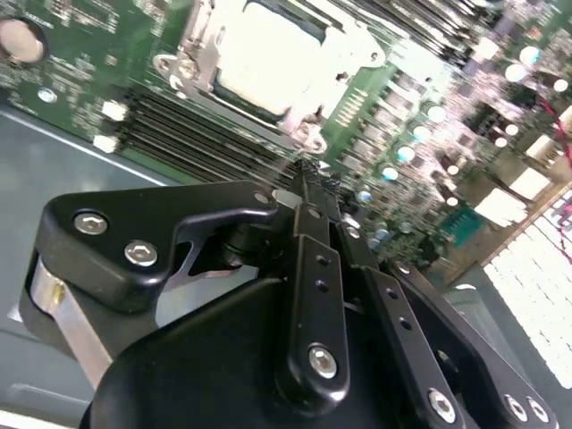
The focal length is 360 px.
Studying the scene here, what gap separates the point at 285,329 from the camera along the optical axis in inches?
2.69

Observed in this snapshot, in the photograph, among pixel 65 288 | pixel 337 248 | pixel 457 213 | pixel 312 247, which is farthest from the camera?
pixel 457 213

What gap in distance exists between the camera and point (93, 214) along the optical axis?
0.246 feet

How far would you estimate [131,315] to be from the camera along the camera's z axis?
71mm

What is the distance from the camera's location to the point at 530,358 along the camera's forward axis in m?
0.162

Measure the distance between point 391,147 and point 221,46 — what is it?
108mm

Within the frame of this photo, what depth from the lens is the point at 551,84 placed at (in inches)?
7.09

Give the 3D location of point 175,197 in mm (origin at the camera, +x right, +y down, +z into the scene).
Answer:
(-29, -4, 93)

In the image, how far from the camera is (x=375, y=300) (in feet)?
0.288

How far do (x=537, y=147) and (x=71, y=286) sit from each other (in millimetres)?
222

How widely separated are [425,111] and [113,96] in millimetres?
165

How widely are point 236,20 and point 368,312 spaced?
0.482ft

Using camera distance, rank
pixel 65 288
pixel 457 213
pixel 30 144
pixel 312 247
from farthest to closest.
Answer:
pixel 457 213
pixel 30 144
pixel 312 247
pixel 65 288

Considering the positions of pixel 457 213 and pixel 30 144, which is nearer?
pixel 30 144

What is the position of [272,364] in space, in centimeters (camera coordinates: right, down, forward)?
(-0.2, 2.8, 6.6)

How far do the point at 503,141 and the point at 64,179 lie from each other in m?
0.234

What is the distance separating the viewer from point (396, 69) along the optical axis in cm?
18.4

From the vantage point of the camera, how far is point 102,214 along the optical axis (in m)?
0.076

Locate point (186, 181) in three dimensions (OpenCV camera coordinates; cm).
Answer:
(-6.1, -1.9, 22.1)

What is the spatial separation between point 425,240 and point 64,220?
22.0cm

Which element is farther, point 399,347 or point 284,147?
point 284,147

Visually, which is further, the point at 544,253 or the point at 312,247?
the point at 544,253

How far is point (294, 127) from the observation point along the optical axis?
0.642 feet
